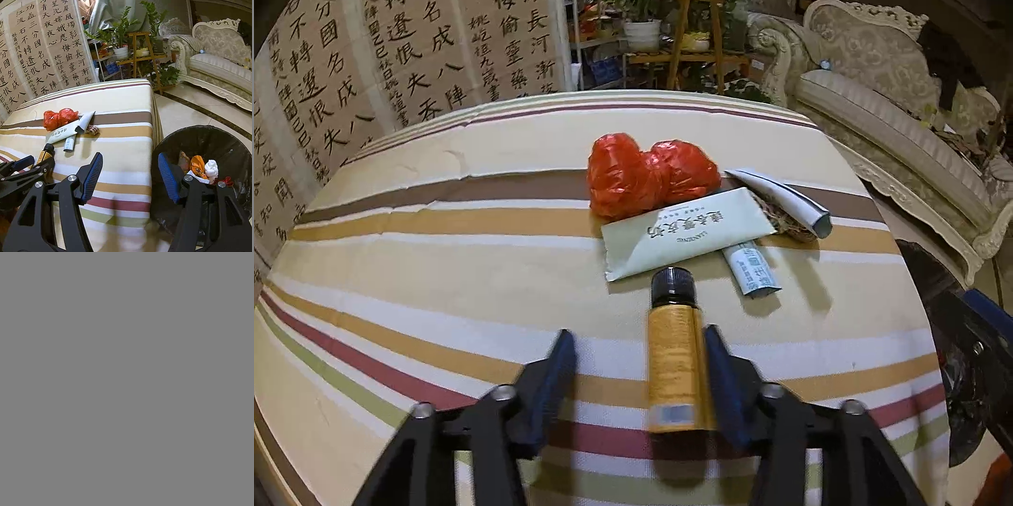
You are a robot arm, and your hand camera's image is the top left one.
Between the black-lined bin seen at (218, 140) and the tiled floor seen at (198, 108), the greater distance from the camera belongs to the tiled floor.
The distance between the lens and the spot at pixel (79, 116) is 10.1 inches.
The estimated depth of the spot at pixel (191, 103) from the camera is 45.8 inches.
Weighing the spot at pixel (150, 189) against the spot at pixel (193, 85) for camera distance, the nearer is the spot at pixel (150, 189).
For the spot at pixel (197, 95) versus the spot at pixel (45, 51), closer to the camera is the spot at pixel (45, 51).
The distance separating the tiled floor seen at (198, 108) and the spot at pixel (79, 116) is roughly 47.6 inches.
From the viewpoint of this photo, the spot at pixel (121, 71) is 56.4 inches away.
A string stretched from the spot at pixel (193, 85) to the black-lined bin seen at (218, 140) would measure 58.5 inches.
